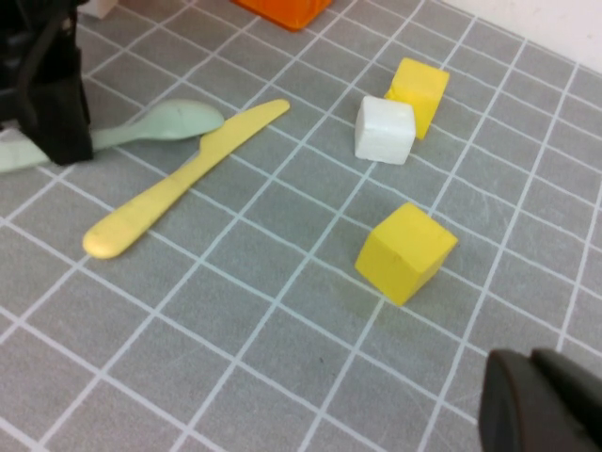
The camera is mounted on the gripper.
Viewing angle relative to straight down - 39 deg
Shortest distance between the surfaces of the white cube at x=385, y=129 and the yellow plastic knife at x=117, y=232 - 50 mm
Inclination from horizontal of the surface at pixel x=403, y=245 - 2 deg
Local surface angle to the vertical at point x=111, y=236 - 80 deg
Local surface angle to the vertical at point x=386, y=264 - 0 deg
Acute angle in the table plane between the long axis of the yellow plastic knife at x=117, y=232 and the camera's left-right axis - 58 deg
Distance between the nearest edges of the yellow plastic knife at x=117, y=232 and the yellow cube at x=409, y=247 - 105 mm
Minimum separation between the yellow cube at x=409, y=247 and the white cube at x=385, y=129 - 67 mm
